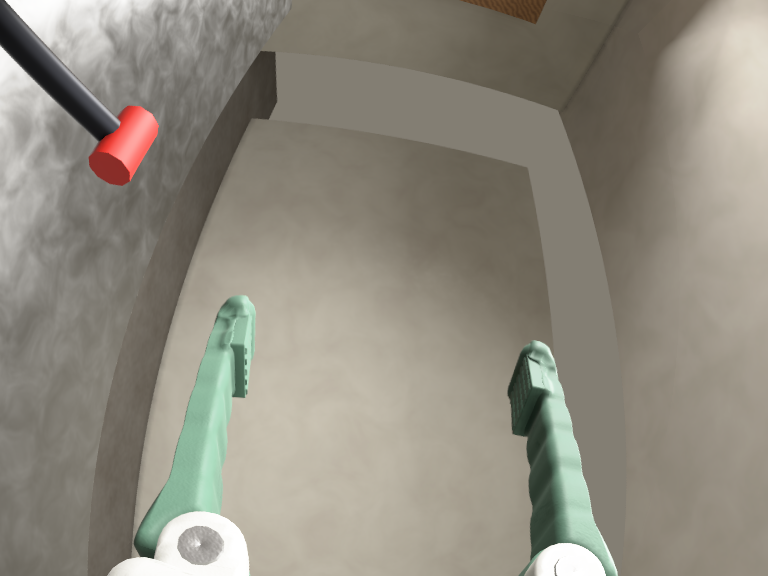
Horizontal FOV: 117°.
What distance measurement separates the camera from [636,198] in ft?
6.601

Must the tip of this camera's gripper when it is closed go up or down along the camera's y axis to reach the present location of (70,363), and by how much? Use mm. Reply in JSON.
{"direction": "down", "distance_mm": 79}

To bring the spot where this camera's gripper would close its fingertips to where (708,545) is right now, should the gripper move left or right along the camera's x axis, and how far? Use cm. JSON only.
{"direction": "right", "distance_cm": 148.6}

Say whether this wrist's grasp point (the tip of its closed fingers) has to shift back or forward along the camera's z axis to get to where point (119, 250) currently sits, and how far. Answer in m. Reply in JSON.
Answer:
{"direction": "forward", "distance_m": 0.337}

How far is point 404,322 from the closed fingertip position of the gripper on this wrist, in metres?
2.606

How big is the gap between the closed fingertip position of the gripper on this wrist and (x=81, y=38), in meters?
0.517

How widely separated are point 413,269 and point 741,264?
228.9cm

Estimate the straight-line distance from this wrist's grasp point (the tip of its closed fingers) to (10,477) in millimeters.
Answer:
499

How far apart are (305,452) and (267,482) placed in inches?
12.93

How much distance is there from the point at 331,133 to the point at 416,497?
129.29 inches

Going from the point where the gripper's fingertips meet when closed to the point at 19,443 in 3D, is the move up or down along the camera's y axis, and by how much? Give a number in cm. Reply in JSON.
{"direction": "down", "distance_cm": 16.2}

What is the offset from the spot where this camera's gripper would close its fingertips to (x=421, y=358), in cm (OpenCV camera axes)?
(26.8, 47.8, 249.1)

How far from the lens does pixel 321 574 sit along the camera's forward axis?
1.904 metres

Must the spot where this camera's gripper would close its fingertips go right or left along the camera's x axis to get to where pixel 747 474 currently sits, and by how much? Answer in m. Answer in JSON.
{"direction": "right", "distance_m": 1.548}

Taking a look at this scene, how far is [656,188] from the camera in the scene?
5.971 ft

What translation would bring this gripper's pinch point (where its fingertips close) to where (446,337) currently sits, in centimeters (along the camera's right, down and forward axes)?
(46.5, 34.0, 259.3)

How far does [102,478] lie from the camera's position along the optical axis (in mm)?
1508

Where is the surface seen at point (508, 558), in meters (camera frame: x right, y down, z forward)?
(0.885, 1.923, 2.092)

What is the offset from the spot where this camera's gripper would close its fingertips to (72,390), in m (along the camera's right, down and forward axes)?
(-0.456, 0.120, 0.228)

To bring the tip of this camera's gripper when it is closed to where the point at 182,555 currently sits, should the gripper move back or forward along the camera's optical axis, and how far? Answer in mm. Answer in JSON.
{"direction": "back", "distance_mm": 125}
